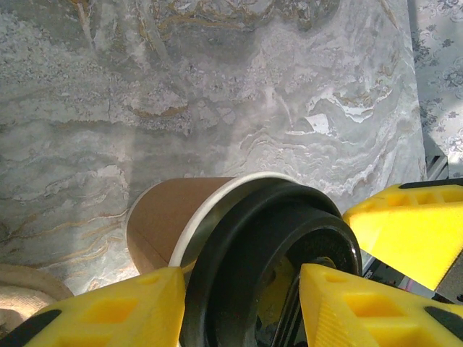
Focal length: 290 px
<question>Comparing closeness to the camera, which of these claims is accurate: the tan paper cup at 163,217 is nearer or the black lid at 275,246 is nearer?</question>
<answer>the black lid is nearer</answer>
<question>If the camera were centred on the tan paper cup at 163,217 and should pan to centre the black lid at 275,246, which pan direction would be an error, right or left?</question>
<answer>left</answer>
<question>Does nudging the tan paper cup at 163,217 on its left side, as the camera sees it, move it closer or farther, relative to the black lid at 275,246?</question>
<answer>closer</answer>
